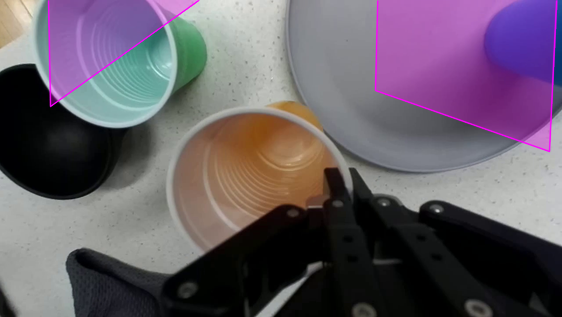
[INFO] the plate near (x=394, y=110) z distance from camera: 30.9 centimetres.
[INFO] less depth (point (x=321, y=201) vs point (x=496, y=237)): Point (x=496, y=237).
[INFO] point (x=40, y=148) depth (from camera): 32.1 centimetres.
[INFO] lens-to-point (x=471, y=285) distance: 7.5 centimetres.
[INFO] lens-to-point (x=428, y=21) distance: 28.2 centimetres.
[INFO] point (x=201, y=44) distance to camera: 28.9 centimetres.
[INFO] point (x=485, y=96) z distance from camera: 29.8 centimetres.
